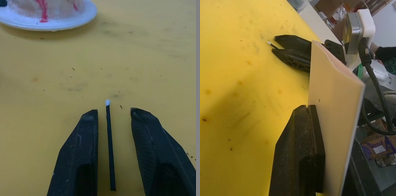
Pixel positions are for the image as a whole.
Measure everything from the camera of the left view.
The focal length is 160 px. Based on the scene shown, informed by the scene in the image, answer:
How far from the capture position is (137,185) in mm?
79

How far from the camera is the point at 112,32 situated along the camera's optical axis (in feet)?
0.62

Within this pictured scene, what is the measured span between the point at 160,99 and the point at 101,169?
6.9cm

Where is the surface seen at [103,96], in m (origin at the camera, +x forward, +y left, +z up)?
(0.118, -0.004, 0.001)

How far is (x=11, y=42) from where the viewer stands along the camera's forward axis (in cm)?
15.5

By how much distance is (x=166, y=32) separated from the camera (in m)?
0.21

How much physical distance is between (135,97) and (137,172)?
0.181ft

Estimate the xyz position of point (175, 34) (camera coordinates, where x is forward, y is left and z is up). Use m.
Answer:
(0.205, -0.102, 0.083)

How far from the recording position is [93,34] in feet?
0.59

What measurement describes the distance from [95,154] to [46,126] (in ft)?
0.15

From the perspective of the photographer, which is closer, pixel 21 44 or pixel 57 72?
pixel 57 72

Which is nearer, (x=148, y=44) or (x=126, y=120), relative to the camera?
(x=126, y=120)

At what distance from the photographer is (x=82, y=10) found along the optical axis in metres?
0.18

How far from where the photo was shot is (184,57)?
0.17m

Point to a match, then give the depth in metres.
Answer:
[109,143], 0.094 metres

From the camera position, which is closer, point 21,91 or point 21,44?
point 21,91

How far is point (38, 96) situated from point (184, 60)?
0.479 ft

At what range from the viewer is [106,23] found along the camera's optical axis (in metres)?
0.21
